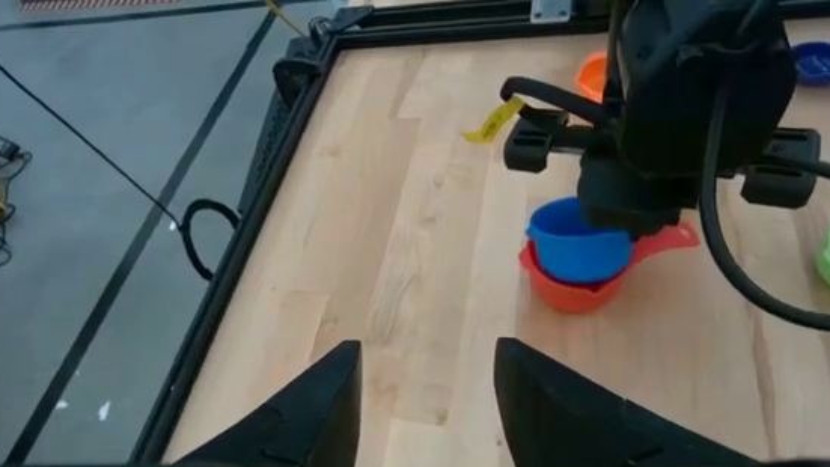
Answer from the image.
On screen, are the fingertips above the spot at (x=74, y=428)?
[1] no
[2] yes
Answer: 2
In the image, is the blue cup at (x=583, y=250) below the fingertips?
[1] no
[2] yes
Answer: 1
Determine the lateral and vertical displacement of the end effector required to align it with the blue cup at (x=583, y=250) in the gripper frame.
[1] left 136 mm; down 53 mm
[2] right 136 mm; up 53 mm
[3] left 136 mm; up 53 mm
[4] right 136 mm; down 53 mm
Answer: 4
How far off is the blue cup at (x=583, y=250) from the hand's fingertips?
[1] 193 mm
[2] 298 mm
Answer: 2
